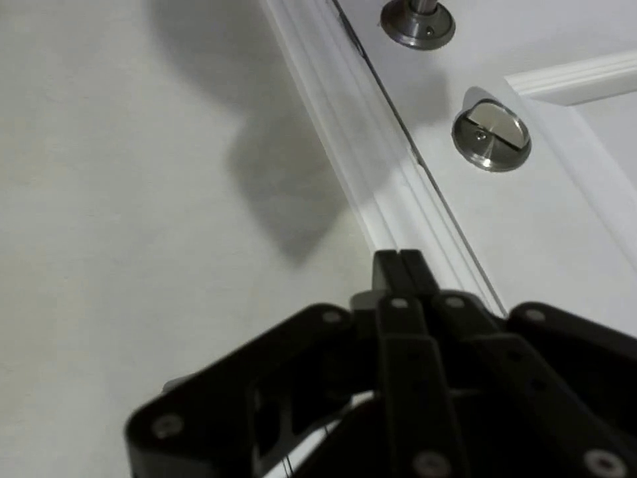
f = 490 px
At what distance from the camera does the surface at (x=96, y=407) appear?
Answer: About 0.268m from the camera.
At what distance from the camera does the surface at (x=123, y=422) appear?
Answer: About 0.266m from the camera.
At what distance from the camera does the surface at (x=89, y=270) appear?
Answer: About 0.305m from the camera.
